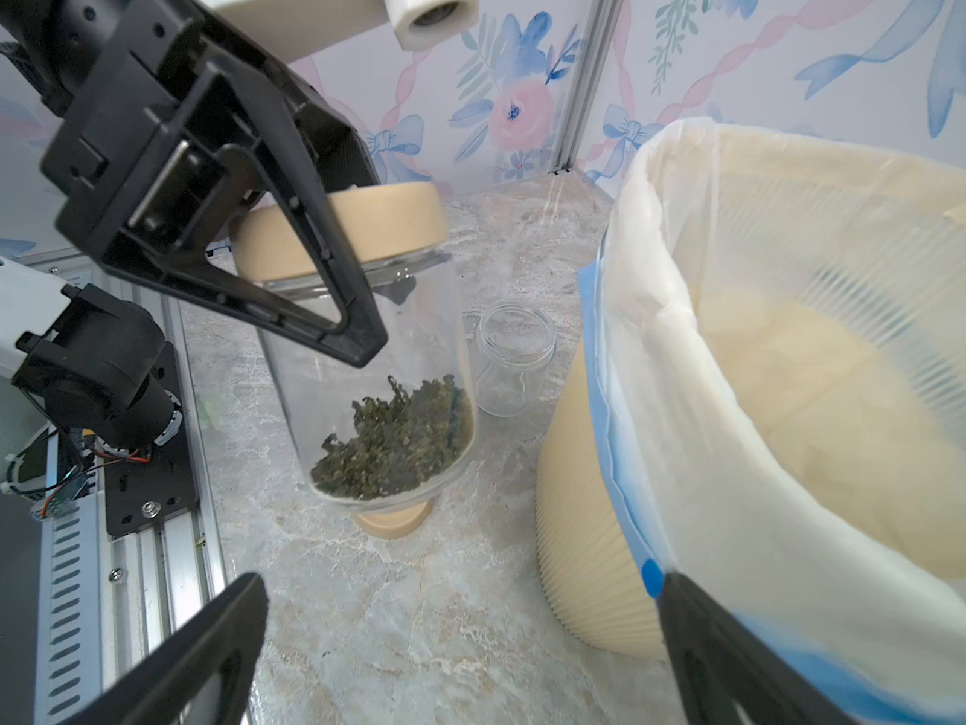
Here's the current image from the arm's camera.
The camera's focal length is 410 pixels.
Give me the in-plane correction for aiming the gripper at the tan lid at (391, 217).
Shift 1.1in left and 2.6in up.
By how much should the gripper move forward to bring its tips level with the tan lid at (391, 217)?
3.2in or so.
distance from fingertips to the jar at (383, 421)?
Something like 3.2in.
